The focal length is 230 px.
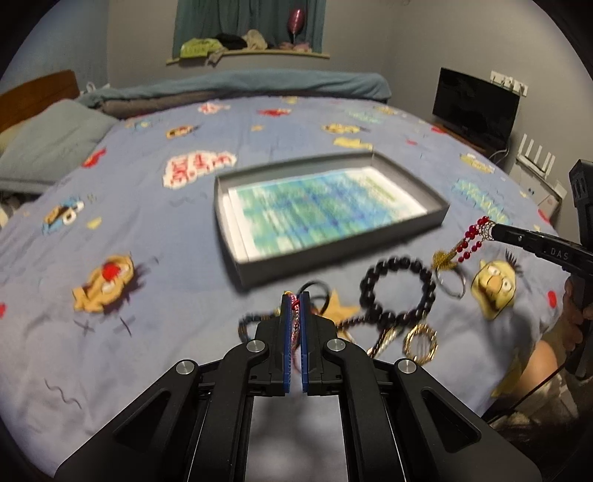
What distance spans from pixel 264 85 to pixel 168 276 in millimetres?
1144

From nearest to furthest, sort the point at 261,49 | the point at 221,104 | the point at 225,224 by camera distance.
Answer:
the point at 225,224, the point at 221,104, the point at 261,49

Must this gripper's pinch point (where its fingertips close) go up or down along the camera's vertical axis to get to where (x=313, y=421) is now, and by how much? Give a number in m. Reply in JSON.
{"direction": "down", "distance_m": 0.102}

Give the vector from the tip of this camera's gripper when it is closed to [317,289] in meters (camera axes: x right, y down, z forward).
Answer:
(0.020, 0.008, 0.086)

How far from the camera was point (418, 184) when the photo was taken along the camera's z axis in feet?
1.048

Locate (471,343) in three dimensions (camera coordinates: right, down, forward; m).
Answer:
(0.192, 0.108, 0.178)

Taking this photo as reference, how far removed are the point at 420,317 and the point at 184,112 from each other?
40.28 inches

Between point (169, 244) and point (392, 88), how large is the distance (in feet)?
8.529

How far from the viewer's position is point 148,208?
301mm

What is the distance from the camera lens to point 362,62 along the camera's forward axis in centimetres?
186.2

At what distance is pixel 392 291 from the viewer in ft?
0.709

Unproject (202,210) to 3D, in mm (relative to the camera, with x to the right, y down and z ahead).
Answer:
(-134, -50, 303)

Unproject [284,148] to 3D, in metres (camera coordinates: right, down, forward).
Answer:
(-0.027, -0.210, 0.468)

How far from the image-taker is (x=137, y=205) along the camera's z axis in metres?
0.305

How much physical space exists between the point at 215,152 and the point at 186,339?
1.356ft

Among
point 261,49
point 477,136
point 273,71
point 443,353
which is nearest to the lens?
point 443,353

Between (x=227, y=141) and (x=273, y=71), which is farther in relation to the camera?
(x=273, y=71)

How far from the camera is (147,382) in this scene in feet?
0.428

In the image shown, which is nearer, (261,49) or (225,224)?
(225,224)

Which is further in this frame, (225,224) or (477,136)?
(477,136)

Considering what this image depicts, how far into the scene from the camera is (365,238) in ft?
0.759

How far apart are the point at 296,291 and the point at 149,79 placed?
96.50 inches

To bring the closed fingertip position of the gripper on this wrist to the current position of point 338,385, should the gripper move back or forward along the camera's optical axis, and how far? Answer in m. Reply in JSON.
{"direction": "back", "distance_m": 0.071}

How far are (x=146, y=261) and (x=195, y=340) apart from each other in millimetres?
127

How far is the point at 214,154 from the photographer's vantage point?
1.452 ft

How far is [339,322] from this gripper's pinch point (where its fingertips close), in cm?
8.4

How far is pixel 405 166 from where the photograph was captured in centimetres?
43.9
